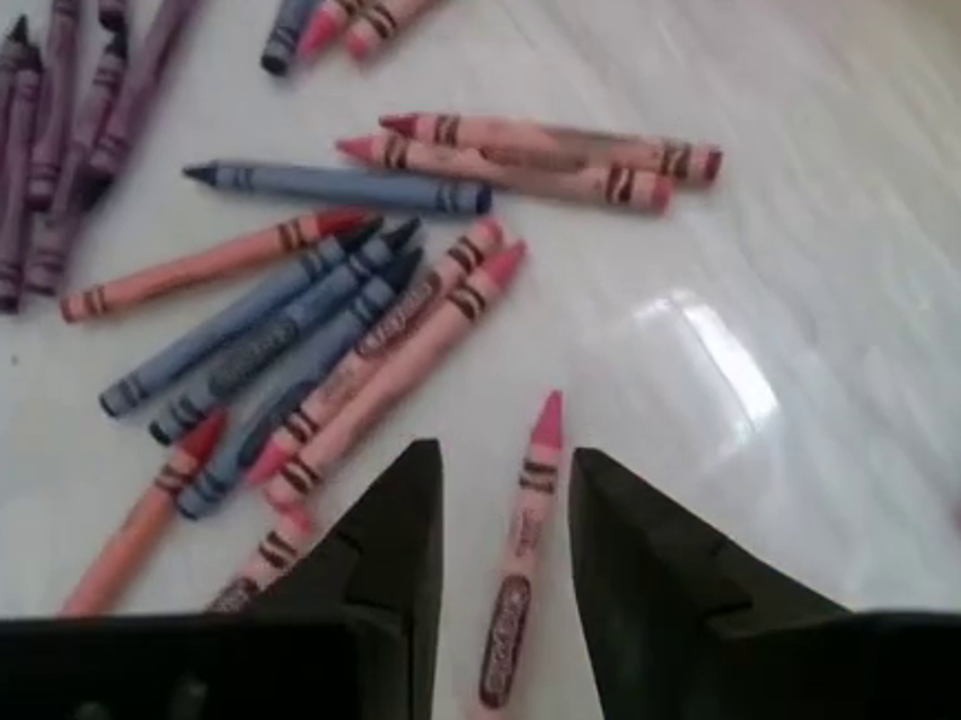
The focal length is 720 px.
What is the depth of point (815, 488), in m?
0.158
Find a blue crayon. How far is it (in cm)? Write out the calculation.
Position in the image: (176, 362)
Endpoints: (104, 410), (377, 222)
Apparent span = √((377 - 104)² + (410 - 222)²) = 331 px
True span ≈ 9.2 cm
Depth = focal length · true span / apparent span = 720 · 9.2 / 331 = 20.0 cm
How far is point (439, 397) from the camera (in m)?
0.182
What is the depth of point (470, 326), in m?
0.184
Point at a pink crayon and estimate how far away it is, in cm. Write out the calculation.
Position in the image: (466, 306)
Endpoints: (274, 506), (524, 246)
Apparent span = √((524 - 274)² + (506 - 246)²) = 361 px
True span ≈ 9.1 cm
Depth = focal length · true span / apparent span = 720 · 9.1 / 361 = 18.1 cm
